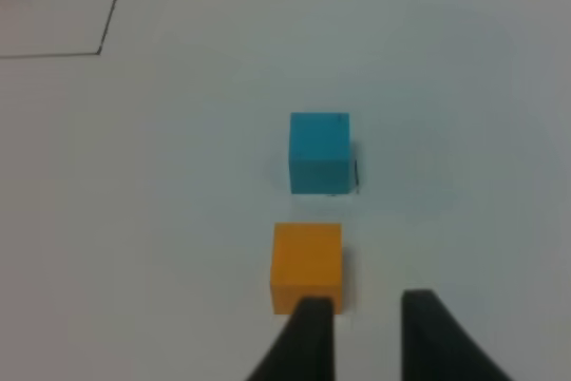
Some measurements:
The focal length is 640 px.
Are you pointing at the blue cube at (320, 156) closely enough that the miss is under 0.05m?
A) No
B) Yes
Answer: A
